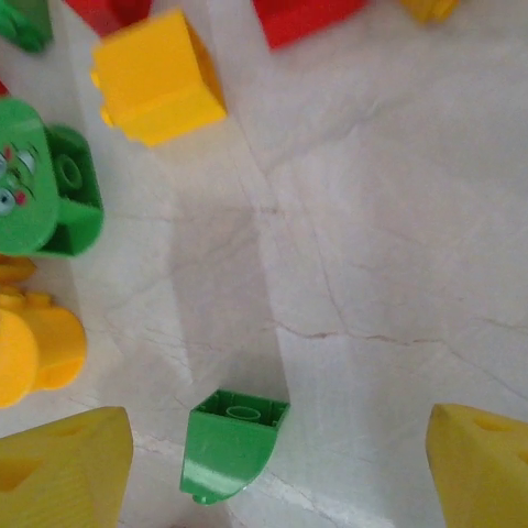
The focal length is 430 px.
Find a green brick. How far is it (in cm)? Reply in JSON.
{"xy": [231, 440], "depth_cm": 14.5}
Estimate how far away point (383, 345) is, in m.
0.168
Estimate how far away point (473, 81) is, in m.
0.166
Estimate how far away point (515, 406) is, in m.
0.159
